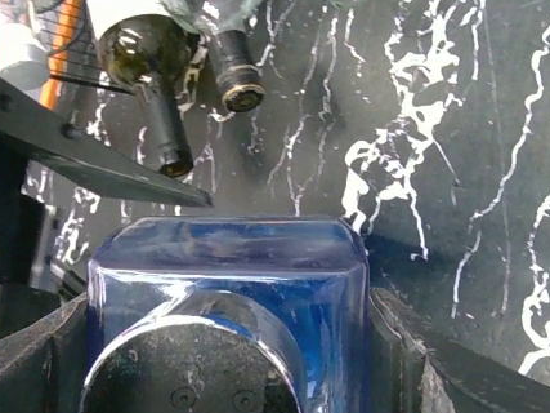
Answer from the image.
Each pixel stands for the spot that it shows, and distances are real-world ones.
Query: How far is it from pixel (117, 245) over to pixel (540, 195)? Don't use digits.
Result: Two hundred fifty-one millimetres
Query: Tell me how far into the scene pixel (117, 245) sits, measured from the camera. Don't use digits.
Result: One hundred thirty-seven millimetres
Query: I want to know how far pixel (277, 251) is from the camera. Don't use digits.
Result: One hundred thirty-four millimetres
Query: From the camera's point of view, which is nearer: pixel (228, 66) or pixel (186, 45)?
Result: Pixel (228, 66)
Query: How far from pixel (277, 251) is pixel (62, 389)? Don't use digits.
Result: Fifty-seven millimetres
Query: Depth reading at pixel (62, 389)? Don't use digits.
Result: One hundred two millimetres
